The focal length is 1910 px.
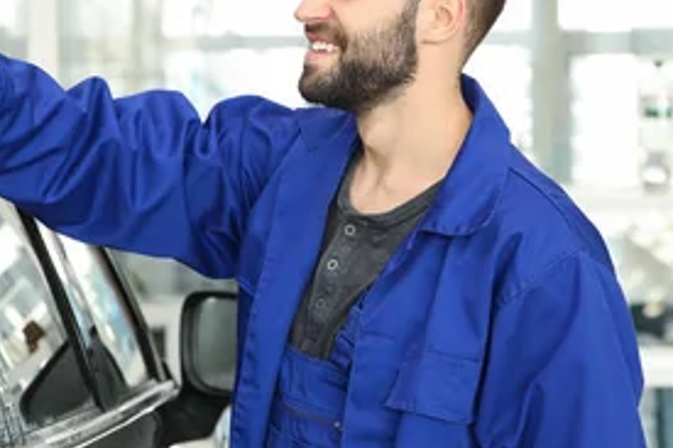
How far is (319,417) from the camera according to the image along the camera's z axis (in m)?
2.17

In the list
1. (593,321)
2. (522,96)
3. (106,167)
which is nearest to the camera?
(593,321)

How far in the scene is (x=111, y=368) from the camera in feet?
9.29

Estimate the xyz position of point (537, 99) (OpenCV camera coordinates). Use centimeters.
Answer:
(57, -35, 543)

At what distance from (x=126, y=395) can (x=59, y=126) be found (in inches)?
21.9

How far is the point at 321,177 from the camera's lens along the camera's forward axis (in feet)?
7.71

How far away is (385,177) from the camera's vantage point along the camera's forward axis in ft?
7.65

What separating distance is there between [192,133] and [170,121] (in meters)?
0.03

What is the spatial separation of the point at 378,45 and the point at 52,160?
1.43 feet

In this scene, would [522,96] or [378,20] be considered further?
[522,96]

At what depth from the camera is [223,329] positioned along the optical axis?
3.15 m

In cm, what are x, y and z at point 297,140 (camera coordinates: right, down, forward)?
(-5, -11, 245)

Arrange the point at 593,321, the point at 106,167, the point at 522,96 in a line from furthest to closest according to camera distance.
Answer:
the point at 522,96
the point at 106,167
the point at 593,321

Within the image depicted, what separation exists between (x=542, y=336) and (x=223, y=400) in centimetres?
110

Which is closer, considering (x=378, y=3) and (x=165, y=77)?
(x=378, y=3)

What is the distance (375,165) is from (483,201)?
0.83 feet

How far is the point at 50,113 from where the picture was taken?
236cm

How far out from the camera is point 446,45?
7.83 feet

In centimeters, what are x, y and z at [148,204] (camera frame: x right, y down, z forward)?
(-24, -3, 246)

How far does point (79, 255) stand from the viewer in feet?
10.4

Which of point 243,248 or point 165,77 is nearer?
point 243,248

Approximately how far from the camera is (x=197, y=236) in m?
2.54

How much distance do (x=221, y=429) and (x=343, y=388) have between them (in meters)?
0.93
